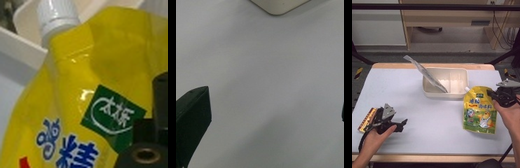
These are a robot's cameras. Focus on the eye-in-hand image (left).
Input: I'm trying to figure out if the pouch near <77, 149> or the point at <128, 165> is closer to the camera. Which? Reply in plain English.
Output: Should be the point at <128, 165>.
Input: What's the distance from my viewpoint to the point at <77, 146>, in centimeters? Roughly is fine. Reply in plain English.
Output: Roughly 13cm from the viewpoint.
Input: The point at <42, 50> is it farther from camera than the point at <74, 154>?
Output: Yes.
Input: i need the depth for the point at <125, 2>
Give it in centimeters. Roughly is fine. Reply in plain English.
Output: Estimated at 29cm.
Input: What's the camera's distance to the point at <95, 120>, in centimeters? Roughly is fine. Reply in plain English.
Output: Maybe 14cm.
Input: Guess how far the point at <35, 60> is from the lens. Give it in centimeters. Roughly is fine. Reply in plain English.
Output: About 28cm.
